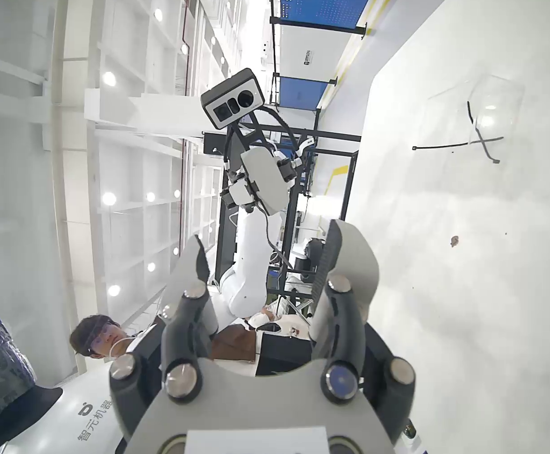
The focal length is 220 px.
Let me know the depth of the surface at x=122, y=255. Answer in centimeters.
About 295.0 cm.
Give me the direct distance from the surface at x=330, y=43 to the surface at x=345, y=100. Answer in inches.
About 28.3 in.
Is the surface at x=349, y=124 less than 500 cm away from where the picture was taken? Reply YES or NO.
YES.
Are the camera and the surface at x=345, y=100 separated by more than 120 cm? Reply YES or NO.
YES.
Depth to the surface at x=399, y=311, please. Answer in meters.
About 0.346 m.
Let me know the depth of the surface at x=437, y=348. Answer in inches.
About 10.1 in.
